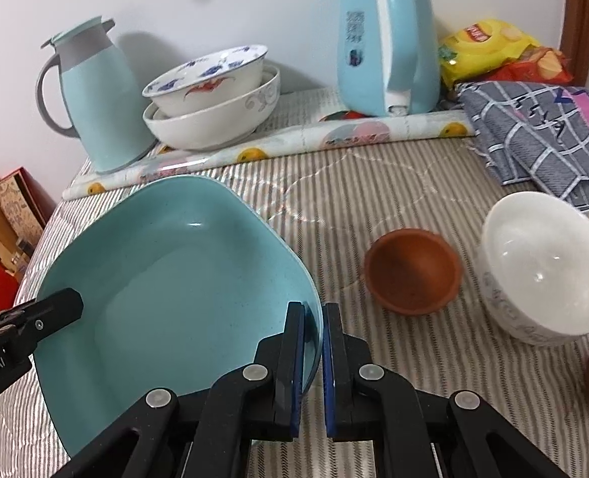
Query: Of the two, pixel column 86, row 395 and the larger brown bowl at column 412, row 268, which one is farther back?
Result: larger brown bowl at column 412, row 268
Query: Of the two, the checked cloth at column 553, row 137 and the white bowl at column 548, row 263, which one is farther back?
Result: checked cloth
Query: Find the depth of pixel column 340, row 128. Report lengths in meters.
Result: 0.335
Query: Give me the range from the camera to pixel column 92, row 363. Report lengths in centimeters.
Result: 13.0
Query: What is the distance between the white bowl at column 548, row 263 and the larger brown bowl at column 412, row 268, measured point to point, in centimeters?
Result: 12.3
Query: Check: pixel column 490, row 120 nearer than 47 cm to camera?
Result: yes
